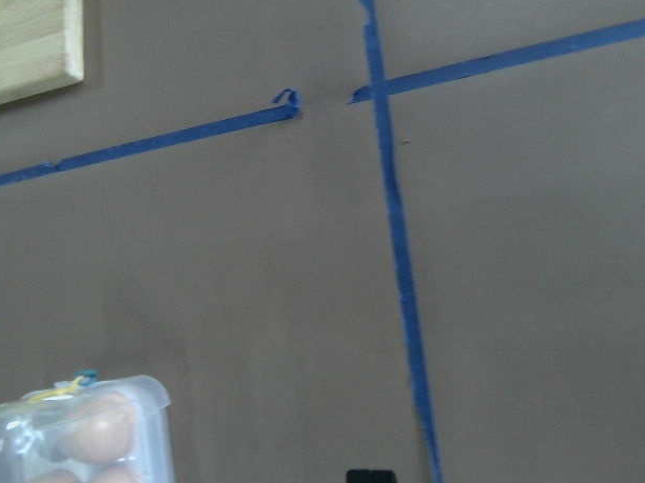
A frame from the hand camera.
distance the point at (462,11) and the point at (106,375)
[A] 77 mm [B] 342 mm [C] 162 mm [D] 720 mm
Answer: [B] 342 mm
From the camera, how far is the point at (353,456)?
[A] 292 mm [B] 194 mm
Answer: [A] 292 mm
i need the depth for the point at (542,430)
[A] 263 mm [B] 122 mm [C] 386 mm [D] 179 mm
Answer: [A] 263 mm
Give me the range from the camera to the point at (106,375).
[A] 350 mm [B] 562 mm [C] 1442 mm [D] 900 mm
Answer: [A] 350 mm
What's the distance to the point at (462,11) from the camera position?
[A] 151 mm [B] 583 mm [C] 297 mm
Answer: [C] 297 mm
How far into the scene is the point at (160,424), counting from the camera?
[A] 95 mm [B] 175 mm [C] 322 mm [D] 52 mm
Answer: [C] 322 mm
